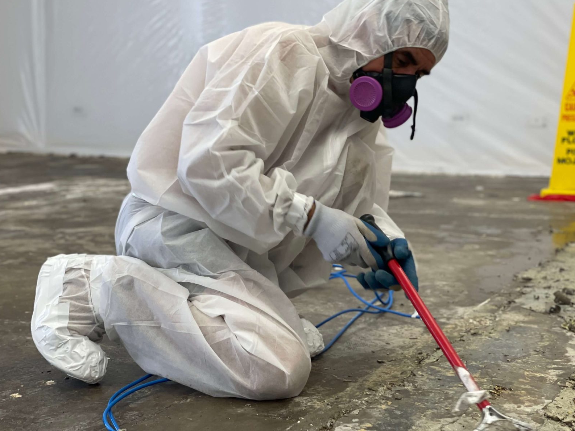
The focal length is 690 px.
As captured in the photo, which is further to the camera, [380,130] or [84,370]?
[380,130]

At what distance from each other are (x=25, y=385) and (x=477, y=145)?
5.59 metres

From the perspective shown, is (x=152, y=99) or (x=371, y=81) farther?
(x=152, y=99)

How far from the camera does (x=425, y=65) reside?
1.75m

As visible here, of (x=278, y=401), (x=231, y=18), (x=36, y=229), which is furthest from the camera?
(x=231, y=18)

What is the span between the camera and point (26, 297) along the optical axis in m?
2.44

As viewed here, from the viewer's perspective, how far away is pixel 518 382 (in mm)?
1667

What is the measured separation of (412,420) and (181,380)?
533 mm

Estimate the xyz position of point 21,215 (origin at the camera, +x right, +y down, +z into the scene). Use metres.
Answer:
(-1.63, 0.00, 4.25)

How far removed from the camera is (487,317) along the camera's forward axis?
2207 mm

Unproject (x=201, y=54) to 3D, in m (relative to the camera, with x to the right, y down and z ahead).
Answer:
(-0.21, -0.40, 1.71)

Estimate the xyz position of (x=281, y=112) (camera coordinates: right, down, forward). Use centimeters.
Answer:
(-1, -24, 162)

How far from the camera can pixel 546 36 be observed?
6.15 meters

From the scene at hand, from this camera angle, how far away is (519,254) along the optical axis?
314 centimetres

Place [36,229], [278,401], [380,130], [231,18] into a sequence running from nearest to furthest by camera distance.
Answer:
[278,401], [380,130], [36,229], [231,18]

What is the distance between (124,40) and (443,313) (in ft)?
22.6

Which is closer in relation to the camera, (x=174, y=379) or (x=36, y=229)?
(x=174, y=379)

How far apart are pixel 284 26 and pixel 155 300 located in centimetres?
76

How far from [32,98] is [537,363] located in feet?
27.6

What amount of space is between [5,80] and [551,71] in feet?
22.3

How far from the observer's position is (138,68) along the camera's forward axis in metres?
8.17

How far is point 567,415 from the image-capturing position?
4.82ft

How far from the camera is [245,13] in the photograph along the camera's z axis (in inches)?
295
